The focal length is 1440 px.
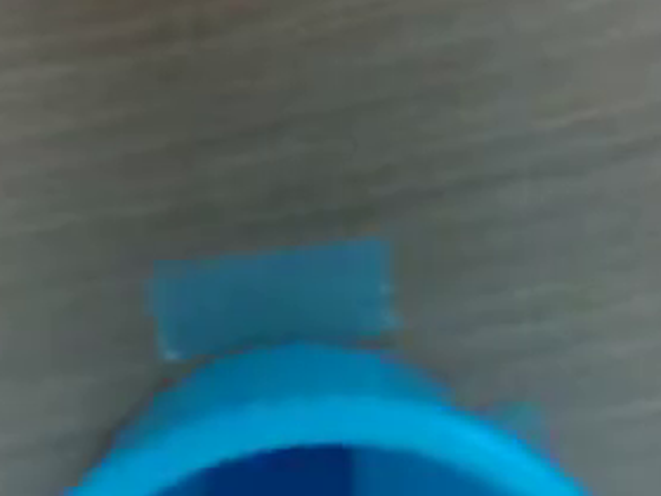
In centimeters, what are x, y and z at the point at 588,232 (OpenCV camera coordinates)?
(4.7, -0.3, 26.5)

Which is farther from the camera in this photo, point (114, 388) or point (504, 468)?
point (114, 388)

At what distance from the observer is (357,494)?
0.263 metres

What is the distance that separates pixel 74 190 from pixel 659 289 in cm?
10.9

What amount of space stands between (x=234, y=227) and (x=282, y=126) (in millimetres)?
20

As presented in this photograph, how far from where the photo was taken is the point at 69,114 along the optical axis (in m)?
0.256

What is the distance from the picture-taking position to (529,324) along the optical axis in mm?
267

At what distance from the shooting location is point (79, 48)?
254mm

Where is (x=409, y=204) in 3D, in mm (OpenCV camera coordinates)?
(14, -8, 262)

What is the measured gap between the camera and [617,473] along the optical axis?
273 millimetres

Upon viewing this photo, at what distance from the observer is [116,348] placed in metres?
0.263

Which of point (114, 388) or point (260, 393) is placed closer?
point (260, 393)

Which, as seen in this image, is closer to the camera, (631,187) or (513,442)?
(513,442)

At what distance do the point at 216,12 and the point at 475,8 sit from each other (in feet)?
0.150

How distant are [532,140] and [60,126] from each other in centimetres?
8.4

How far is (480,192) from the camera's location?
26.3cm

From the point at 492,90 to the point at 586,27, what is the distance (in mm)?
20

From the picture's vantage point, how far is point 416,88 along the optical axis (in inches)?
10.20

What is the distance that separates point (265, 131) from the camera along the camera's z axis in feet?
0.848

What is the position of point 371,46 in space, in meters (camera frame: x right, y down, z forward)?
(0.007, -0.036, 0.258)

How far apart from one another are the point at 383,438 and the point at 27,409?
0.311 feet
